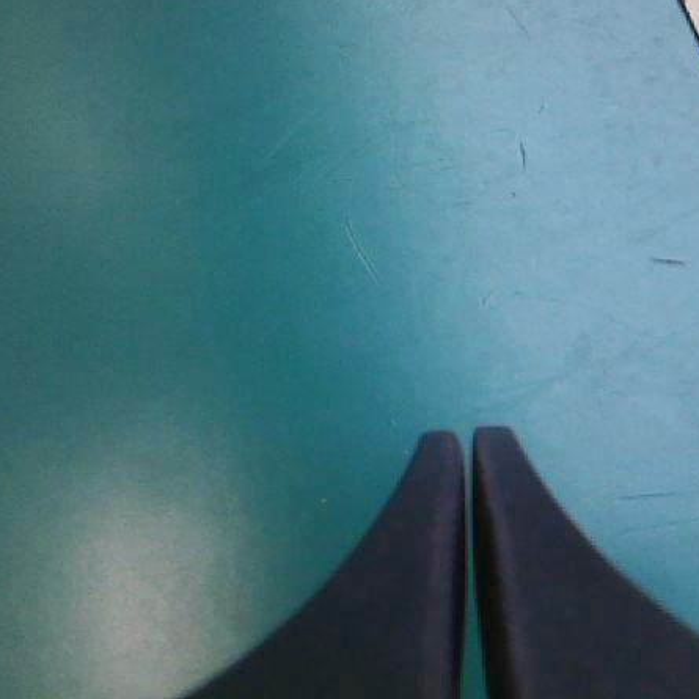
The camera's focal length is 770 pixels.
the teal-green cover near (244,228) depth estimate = 21 centimeters
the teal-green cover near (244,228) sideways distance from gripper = 6 centimeters to the left
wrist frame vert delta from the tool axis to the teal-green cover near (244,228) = 1 centimeter up
